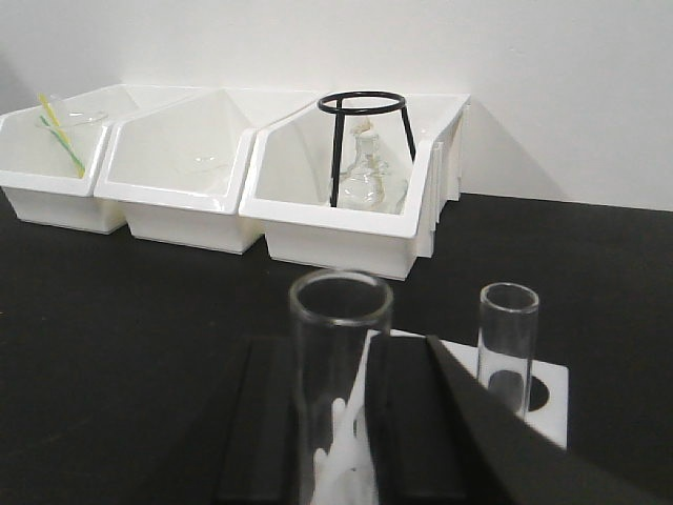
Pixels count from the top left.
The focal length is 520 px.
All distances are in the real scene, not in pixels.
Query: How far is it from pixel <575, 318> over to pixel <319, 299>? Answer in a sentence.
Result: They're about 13.0 in apart.
Query: which is deeper pixel <472, 48> or pixel <189, 319>
Answer in a sentence.
Result: Pixel <472, 48> is deeper.
Query: What distance is there between pixel <225, 442> and pixel <385, 315>? Tell me briefly.
Result: roughly 1.5 in
Query: What depth does the camera see pixel <225, 442> at? Answer in a sentence.
Result: It's roughly 3.2 in from the lens.
